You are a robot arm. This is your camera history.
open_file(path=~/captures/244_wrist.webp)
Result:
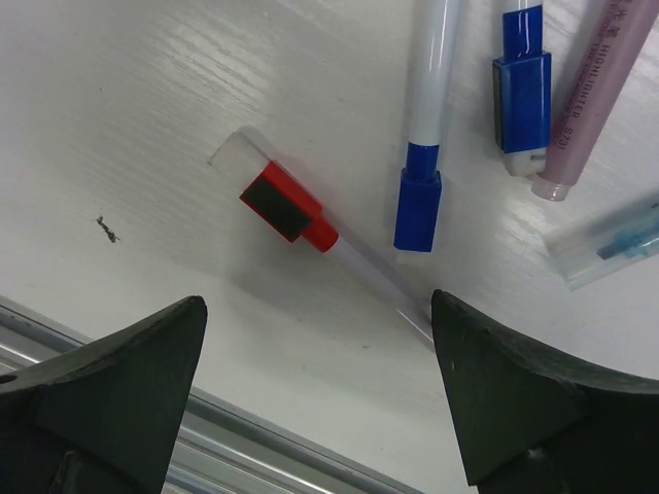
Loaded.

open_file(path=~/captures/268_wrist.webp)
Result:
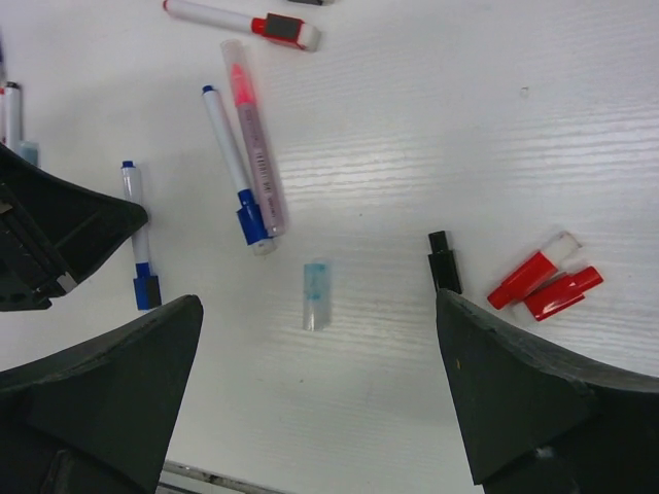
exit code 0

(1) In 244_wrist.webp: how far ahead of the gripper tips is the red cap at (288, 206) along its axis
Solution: About 1.3 cm.
